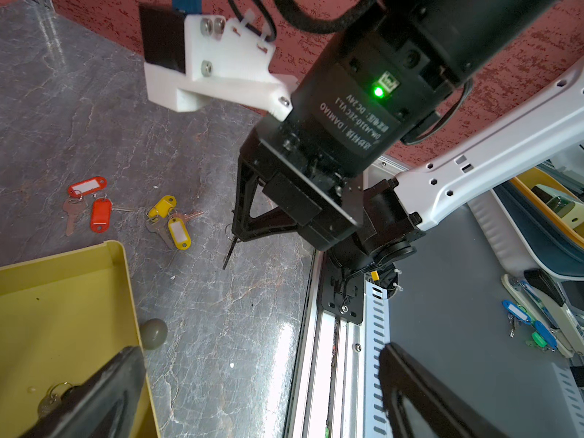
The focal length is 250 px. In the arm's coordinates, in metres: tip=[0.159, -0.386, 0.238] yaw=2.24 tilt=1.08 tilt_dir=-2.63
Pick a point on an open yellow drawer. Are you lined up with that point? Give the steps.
Open yellow drawer: pixel (6, 322)
Where the gripper would land if lowered vertically: (202, 381)
Gap right in the image ≈ -0.203 m
Gap up in the image ≈ 0.046 m
Image right, in the arm's axes = (cos(yaw), sin(yaw)) = (cos(2.24), sin(2.24)) = (-0.620, 0.784)
Image up, in the arm's axes = (-sin(yaw), cos(yaw)) = (-0.784, -0.620)
Move = gap right × image right + gap up × image up = -0.203 × (-0.620, 0.784) + 0.046 × (-0.784, -0.620) = (0.090, -0.188) m
Goal = tip + move = (0.159, -0.386) + (0.090, -0.188) = (0.249, -0.574) m
Distance to move = √(0.090² + (-0.188)²) = 0.208 m
Lined up (within 0.02 m)? 0.208 ≥ 0.02, so no
